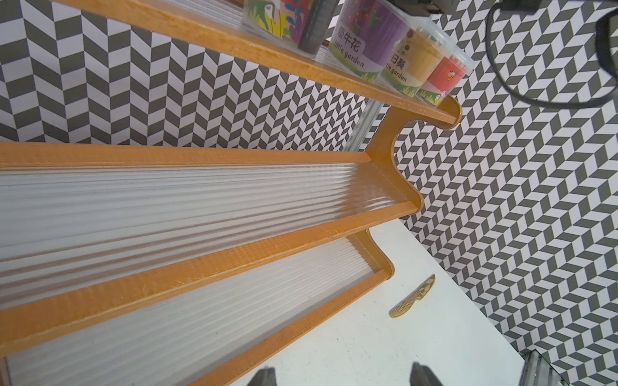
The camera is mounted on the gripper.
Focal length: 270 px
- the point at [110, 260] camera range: 18.0 cm
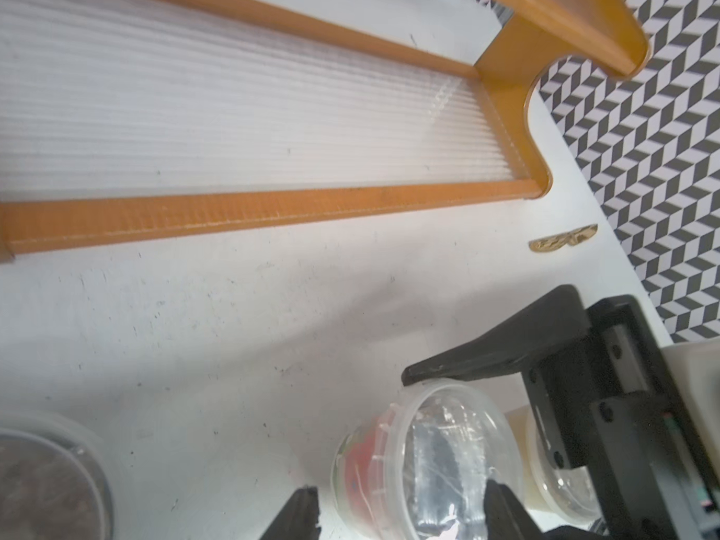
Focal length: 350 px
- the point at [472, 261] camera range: 35.1 cm
